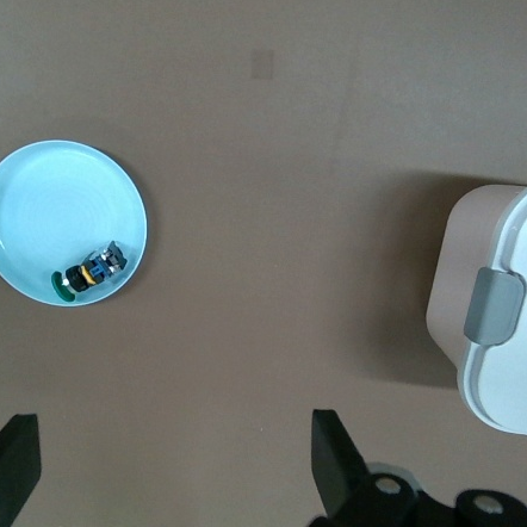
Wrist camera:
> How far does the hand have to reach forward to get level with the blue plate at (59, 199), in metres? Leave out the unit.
0.358
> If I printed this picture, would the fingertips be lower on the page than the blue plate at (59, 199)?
yes
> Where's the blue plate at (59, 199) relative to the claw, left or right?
left
